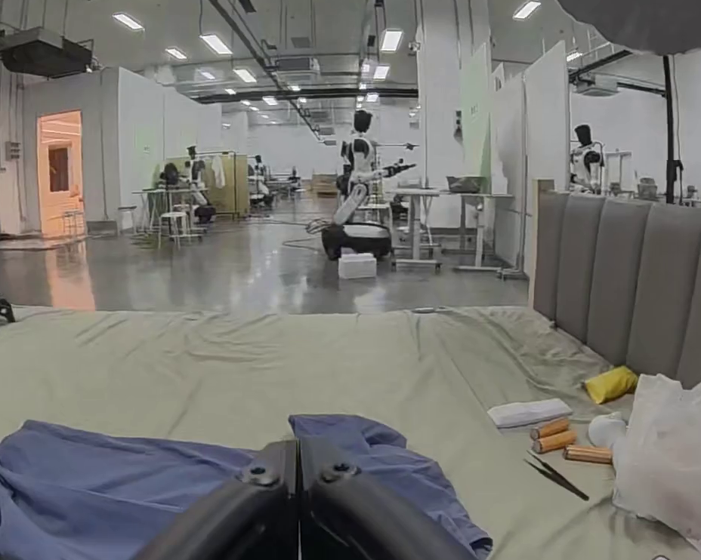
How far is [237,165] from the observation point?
23.423 ft

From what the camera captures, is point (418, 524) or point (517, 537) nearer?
point (418, 524)

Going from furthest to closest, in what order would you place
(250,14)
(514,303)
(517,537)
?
(250,14), (514,303), (517,537)

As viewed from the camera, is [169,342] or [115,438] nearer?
[115,438]

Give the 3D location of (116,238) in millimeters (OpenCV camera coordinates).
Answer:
(-3689, -642, 6100)

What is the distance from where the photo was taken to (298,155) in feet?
24.375

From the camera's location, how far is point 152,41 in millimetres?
6697

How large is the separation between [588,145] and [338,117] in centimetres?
444.0

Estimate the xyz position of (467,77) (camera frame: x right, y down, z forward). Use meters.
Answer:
(1.309, -2.166, 4.230)

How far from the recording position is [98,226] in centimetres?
646.5

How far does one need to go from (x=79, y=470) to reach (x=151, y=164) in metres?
7.716

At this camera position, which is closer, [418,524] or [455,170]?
[418,524]

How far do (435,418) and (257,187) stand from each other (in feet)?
23.299

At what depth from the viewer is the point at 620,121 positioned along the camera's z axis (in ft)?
26.745

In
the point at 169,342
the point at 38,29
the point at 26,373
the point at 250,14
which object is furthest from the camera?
the point at 250,14

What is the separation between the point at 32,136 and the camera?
20.083 feet

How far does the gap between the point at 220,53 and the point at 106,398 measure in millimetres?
7869

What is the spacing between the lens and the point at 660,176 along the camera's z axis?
25.964 feet

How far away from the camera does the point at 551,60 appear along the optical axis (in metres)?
2.521

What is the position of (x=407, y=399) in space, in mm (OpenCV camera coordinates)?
(105, 216, 758)

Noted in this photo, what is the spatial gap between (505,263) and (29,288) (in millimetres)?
4548

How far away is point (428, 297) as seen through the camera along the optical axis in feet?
10.365

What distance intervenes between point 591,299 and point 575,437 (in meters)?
0.417
